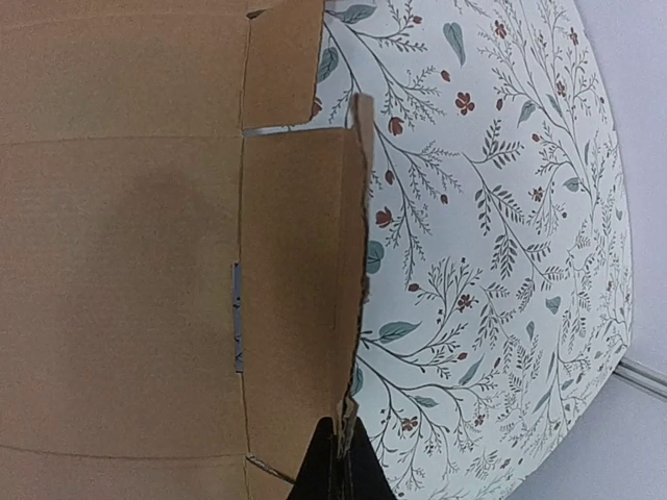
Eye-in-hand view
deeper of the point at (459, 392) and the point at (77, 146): The point at (459, 392)
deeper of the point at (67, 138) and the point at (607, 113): The point at (607, 113)
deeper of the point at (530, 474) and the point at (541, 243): The point at (530, 474)
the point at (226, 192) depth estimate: 169 mm
